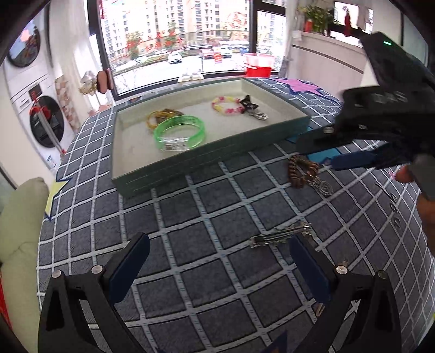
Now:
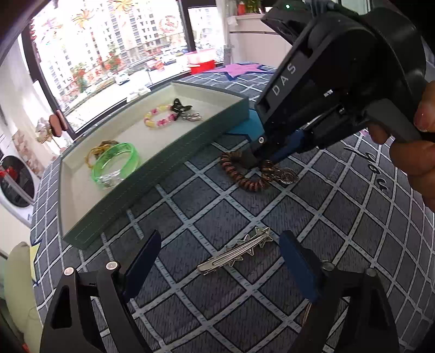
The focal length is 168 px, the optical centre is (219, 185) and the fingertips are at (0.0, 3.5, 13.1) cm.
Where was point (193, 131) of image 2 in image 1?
[260, 129]
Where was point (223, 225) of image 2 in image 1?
[274, 211]
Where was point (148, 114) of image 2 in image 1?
[216, 99]
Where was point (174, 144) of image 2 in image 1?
[243, 134]
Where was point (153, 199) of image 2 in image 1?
[215, 173]
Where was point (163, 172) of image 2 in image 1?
[228, 154]
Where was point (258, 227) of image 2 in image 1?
[301, 221]
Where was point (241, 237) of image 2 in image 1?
[288, 225]
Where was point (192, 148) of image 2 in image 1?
[256, 142]
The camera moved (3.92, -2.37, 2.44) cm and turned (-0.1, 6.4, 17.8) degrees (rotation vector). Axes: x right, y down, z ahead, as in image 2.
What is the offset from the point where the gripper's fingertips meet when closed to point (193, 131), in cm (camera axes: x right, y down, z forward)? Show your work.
In image 1: (260, 129)
Lens distortion: too large to triangulate
Depth ≈ 17.2 cm
Right of the camera ≈ -2.8 cm
Down from the camera ≈ -5.8 cm
Offset = (right, down, depth) - fingertips = (-2.8, -5.8, 17.2) - (0.0, 3.5, 13.1) = (-2.8, -9.3, 4.1) cm
Between the fingers? no
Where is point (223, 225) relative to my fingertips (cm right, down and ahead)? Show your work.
In image 1: (274, 211)
Lens distortion: too large to triangulate
Depth ≈ 13.9 cm
Right of the camera = (x - centre x) · depth / focal length = (223 - 219) · 13.9 / 168 = 0.3 cm
Down from the camera = (y - centre y) · depth / focal length = (225 - 185) · 13.9 / 168 = 3.3 cm
Offset = (right, down, depth) - fingertips = (0.3, 3.3, 13.9) - (0.0, 3.5, 13.1) = (0.3, -0.2, 0.8) cm
Between the fingers? maybe
